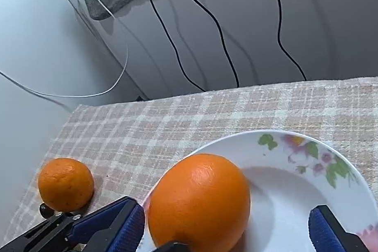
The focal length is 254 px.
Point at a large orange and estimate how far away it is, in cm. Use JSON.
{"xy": [200, 208], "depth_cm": 13.7}
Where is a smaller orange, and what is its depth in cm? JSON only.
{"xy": [65, 184], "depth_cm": 24.4}
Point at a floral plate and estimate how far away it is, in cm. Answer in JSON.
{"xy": [342, 193], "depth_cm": 14.3}
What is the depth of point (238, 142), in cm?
19.9
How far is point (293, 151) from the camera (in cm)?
17.7
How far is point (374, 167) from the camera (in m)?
0.17
